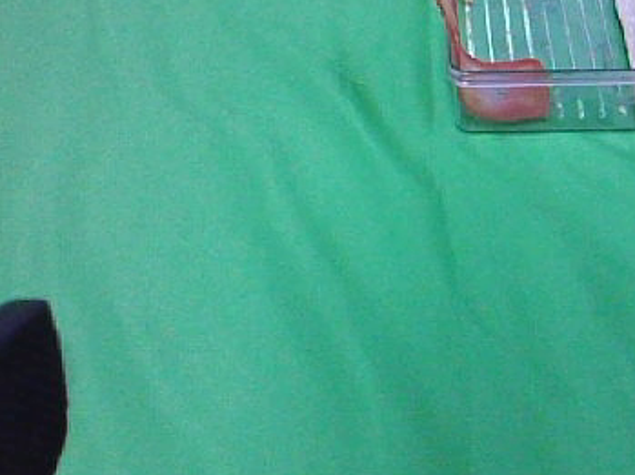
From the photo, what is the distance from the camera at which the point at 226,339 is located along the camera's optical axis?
398mm

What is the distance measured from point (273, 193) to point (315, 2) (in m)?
0.13

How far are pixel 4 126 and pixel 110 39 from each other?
0.07 meters

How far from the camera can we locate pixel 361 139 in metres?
0.45

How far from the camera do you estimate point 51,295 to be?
0.42 metres

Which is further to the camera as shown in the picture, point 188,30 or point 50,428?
point 188,30

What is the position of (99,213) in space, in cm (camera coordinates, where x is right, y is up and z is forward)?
(-10.1, 1.2, 43.8)

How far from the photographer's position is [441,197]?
1.404 ft

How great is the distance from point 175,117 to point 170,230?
0.07 metres

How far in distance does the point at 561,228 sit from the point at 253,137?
0.522ft

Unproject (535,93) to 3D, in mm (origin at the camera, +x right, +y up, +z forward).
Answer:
(106, 69, 426)

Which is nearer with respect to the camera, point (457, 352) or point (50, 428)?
point (50, 428)

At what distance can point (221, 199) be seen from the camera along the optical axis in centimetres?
43.7

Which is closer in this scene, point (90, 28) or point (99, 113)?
point (99, 113)

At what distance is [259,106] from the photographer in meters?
0.47

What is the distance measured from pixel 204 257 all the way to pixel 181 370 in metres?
0.05

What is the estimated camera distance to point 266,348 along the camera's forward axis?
39.4 cm

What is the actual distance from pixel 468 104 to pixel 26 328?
1.138ft

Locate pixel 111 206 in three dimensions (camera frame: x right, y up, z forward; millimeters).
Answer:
(-96, 16, 440)

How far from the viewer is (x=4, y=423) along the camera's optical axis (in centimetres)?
11.2

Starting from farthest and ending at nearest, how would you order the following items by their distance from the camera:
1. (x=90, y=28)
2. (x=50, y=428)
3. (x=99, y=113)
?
(x=90, y=28), (x=99, y=113), (x=50, y=428)

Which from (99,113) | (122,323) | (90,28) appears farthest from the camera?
(90,28)

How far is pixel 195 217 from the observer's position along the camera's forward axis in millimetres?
433
